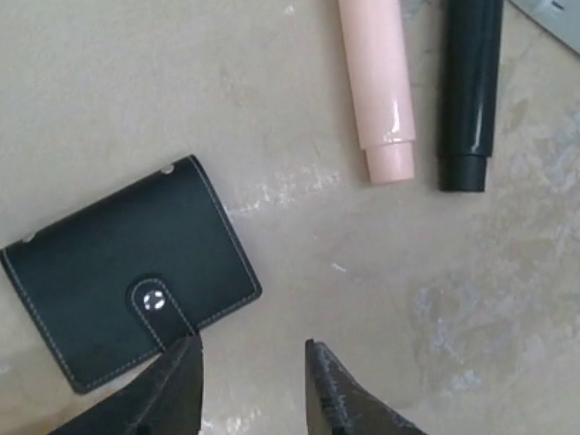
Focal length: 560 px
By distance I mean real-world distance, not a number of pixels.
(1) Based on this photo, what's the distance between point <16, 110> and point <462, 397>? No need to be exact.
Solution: 299 mm
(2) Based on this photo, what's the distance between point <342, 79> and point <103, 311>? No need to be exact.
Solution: 182 mm
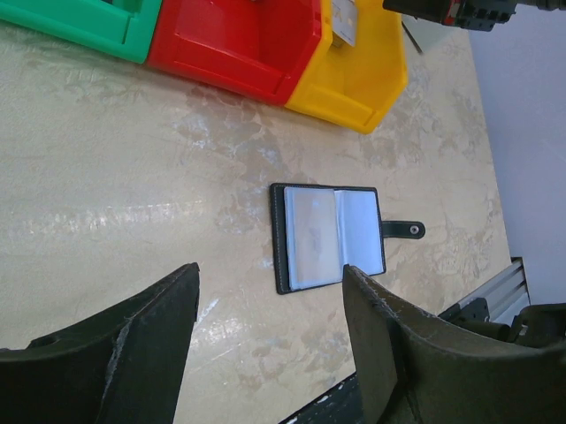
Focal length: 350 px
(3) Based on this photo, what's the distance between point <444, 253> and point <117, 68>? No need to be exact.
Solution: 473 mm
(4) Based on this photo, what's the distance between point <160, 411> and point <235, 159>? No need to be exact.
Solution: 231 mm
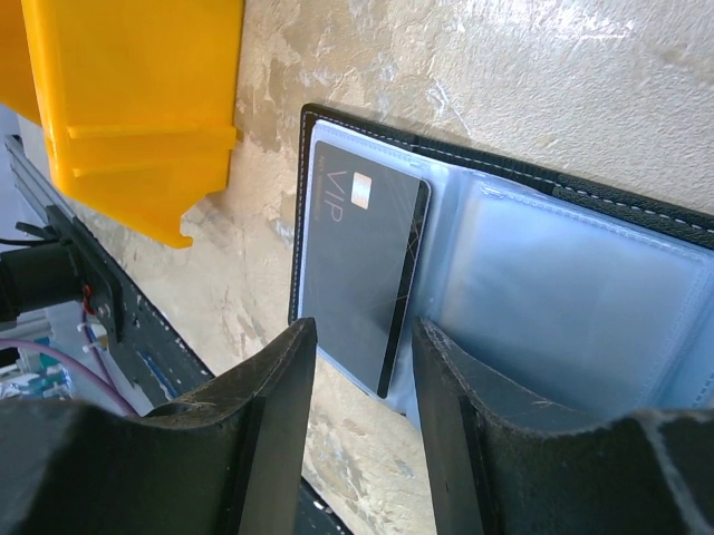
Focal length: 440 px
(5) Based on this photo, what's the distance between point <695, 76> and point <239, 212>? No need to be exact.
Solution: 190 mm
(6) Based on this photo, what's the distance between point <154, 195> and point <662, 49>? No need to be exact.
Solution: 191 mm
